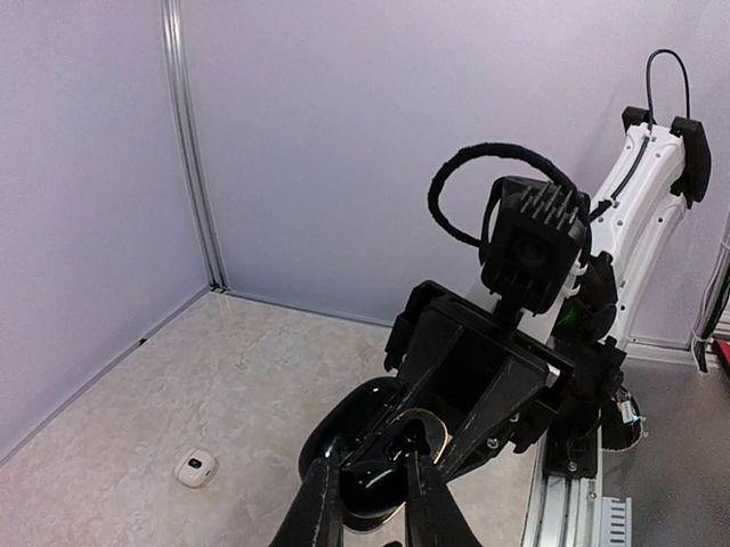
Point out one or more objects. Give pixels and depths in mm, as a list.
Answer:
- glossy black earbud (374,488): 84 mm

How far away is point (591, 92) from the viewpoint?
1.562 feet

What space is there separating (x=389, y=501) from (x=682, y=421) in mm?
588

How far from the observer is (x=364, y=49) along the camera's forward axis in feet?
1.882

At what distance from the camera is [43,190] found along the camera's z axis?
0.498m

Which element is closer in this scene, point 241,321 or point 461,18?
point 461,18

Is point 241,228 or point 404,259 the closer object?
point 404,259

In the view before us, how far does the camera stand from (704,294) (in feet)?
1.684

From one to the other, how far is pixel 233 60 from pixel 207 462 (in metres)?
0.679

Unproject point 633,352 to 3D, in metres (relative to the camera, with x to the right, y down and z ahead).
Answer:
(0.454, 0.133, 0.573)

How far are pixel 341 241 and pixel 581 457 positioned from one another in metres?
0.546

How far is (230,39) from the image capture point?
642 mm

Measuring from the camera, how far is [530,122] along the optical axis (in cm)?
53.3

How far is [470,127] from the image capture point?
0.572 metres

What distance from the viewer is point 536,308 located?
0.163m

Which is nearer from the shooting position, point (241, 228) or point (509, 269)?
point (509, 269)

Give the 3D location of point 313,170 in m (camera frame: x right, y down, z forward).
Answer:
(-0.096, -0.188, 0.710)

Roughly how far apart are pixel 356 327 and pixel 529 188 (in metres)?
0.586
